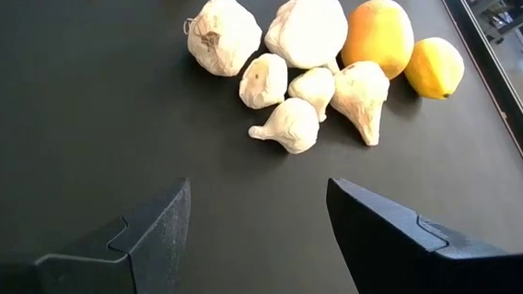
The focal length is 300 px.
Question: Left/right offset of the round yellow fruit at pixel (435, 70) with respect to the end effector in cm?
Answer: right: 17.8cm

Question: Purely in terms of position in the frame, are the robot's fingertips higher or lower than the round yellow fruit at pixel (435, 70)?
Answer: lower

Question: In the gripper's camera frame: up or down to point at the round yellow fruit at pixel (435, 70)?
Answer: up

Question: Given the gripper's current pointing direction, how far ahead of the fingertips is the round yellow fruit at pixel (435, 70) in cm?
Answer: ~19.8cm

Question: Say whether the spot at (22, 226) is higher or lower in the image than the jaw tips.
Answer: lower

